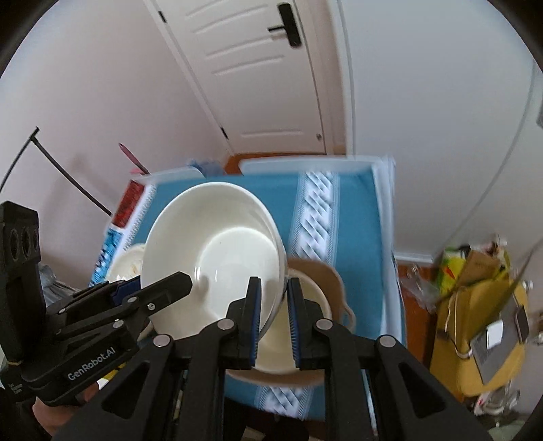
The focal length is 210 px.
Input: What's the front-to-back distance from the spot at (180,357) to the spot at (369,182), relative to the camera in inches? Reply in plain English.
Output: Relative to the spot at (180,357), the spot at (369,182) is further back by 10.1 inches.
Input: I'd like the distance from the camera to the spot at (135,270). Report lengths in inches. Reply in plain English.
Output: The camera's distance to the spot at (135,270) comes out to 14.5 inches.
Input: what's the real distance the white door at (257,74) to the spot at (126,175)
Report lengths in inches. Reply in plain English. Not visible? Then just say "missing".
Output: From the white door at (257,74) to the spot at (126,175) it is 37.0 inches.
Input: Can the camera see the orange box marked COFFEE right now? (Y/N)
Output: N.
